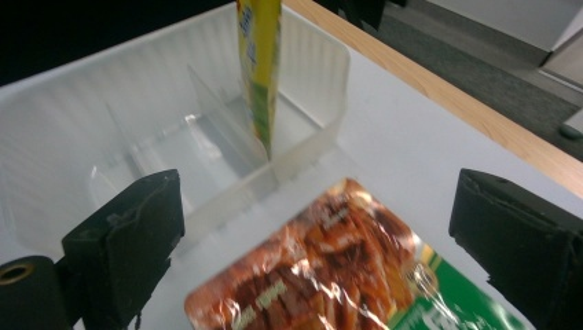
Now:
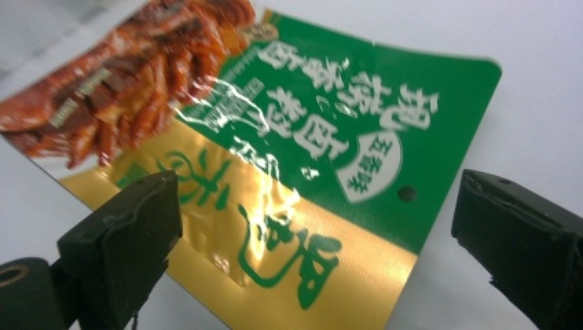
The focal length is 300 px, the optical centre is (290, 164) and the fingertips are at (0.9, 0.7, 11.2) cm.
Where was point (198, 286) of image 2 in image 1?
out of view
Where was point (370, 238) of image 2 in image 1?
out of view
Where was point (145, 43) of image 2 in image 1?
[316, 258]
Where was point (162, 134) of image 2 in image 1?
out of view
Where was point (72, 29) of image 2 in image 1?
[248, 205]
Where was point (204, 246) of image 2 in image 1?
out of view
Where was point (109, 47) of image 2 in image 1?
[282, 246]
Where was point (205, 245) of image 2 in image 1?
out of view
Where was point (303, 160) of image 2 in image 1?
out of view
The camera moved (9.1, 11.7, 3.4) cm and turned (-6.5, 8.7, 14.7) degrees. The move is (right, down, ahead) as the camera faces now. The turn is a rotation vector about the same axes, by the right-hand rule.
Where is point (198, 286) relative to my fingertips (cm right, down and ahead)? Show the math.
Match in image 1: out of view, so can't triangulate
Estimated depth ≈ 12.2 cm
Right of the camera = (x - centre x) * depth / focal length = (198 - 290) * 12.2 / 300 = -3.7 cm
Down from the camera = (y - centre y) * depth / focal length = (286 - 164) * 12.2 / 300 = 5.0 cm
Offset = (right, down, depth) - fingertips = (-3.7, 5.0, 12.2) - (0.9, 0.7, 11.2) = (-4.6, 4.3, 1.0) cm
Would closing now pinch that exact spot? no
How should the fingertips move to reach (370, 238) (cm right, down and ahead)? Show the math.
Match in image 1: out of view, so can't triangulate
Estimated depth ≈ 11.8 cm
Right of the camera = (x - centre x) * depth / focal length = (370 - 290) * 11.8 / 300 = 3.1 cm
Down from the camera = (y - centre y) * depth / focal length = (238 - 164) * 11.8 / 300 = 2.9 cm
Offset = (right, down, depth) - fingertips = (3.1, 2.9, 11.8) - (0.9, 0.7, 11.2) = (2.2, 2.2, 0.6) cm
Would closing now pinch that exact spot? no
